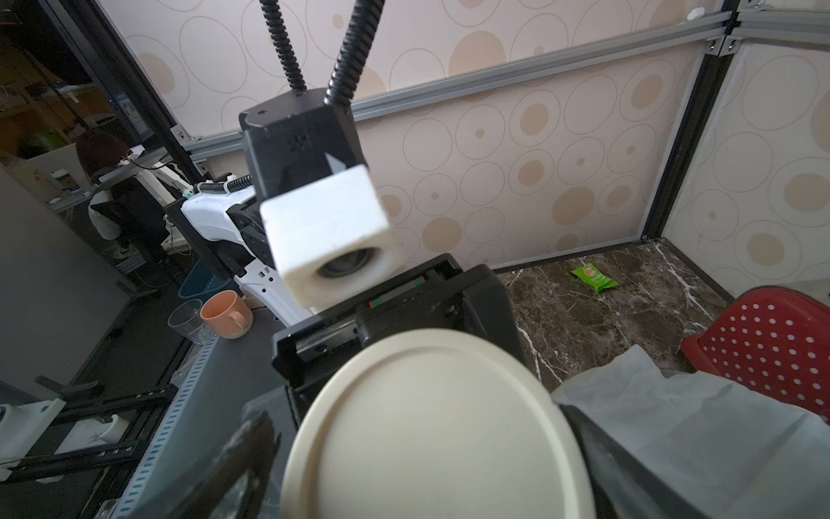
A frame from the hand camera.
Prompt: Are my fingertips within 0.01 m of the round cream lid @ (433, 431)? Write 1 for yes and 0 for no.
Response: 0

